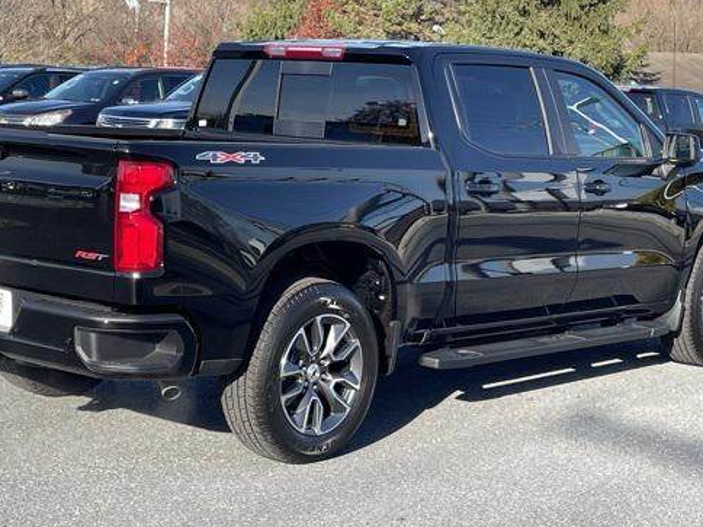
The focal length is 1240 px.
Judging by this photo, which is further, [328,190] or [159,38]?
[159,38]

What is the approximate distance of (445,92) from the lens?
251 inches

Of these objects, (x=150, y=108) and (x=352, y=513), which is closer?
(x=352, y=513)

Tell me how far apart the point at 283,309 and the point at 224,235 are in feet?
1.63

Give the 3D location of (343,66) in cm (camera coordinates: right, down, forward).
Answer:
(-4, -105, 656)

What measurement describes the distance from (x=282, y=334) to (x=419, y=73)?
1.67 meters

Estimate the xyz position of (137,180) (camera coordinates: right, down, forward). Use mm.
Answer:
(-855, -330, 4908)

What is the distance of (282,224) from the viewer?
212 inches

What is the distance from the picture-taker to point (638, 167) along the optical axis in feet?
24.2

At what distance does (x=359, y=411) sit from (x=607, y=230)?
212 cm

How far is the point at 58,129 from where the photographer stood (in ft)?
19.5

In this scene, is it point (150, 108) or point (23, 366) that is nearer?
point (23, 366)

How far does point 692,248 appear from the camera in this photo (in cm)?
782

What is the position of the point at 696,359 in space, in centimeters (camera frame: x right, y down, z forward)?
(222, 62, 803)

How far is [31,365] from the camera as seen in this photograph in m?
5.82

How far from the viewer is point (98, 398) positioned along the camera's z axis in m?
6.65

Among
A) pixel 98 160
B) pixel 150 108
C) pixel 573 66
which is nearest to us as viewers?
pixel 98 160

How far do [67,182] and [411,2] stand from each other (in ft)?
159

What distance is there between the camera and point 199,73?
1946cm

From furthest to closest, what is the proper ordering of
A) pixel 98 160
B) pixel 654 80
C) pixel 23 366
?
pixel 654 80 → pixel 23 366 → pixel 98 160

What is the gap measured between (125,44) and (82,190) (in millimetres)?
55840

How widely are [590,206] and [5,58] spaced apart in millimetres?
41256

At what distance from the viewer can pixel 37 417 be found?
244 inches
